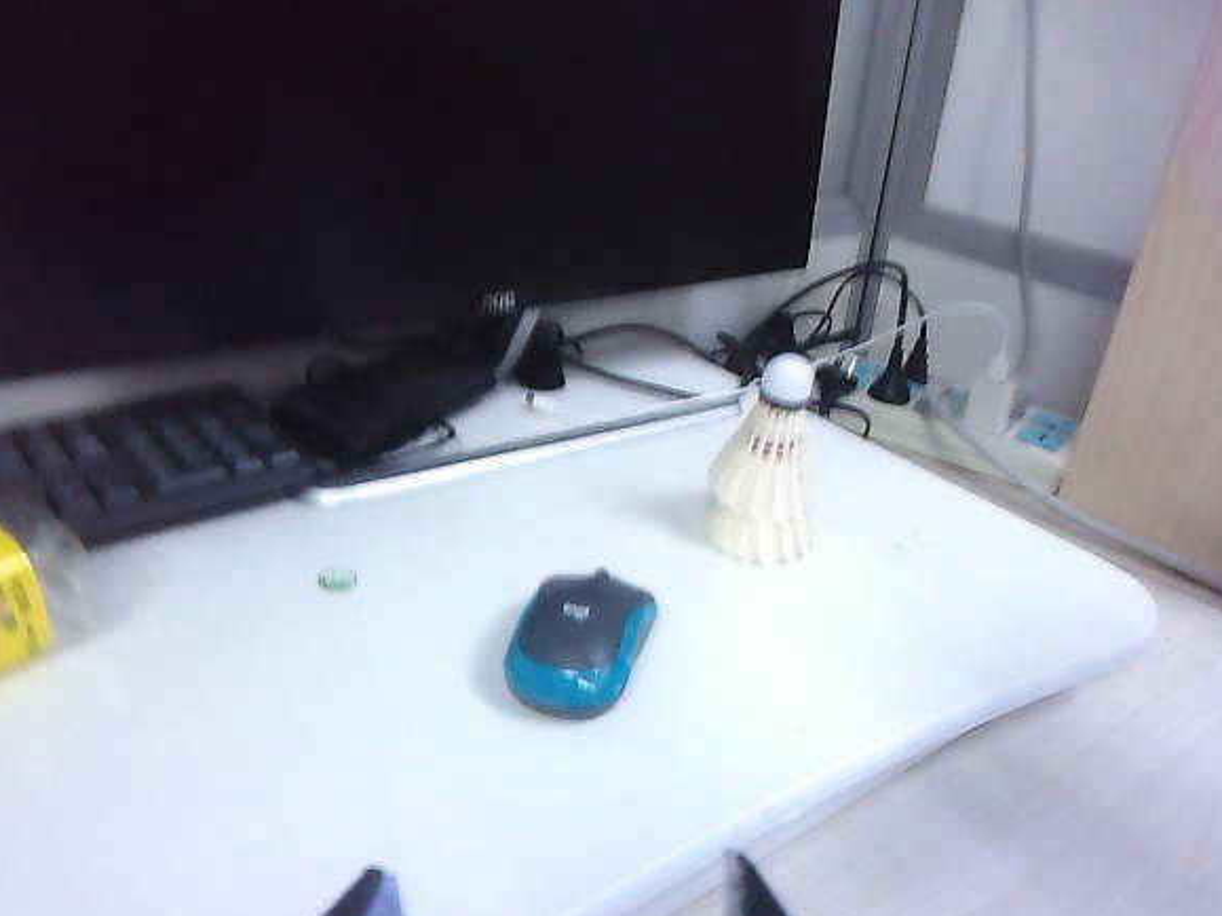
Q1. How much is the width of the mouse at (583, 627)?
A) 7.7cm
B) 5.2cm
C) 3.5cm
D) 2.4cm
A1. B

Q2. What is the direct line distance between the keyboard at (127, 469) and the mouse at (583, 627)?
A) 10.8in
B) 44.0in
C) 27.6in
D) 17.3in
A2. A

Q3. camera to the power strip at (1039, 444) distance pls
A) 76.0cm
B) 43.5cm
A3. A

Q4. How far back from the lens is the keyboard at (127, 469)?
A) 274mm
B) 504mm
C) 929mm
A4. B

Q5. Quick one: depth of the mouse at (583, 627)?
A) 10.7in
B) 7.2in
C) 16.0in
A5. C

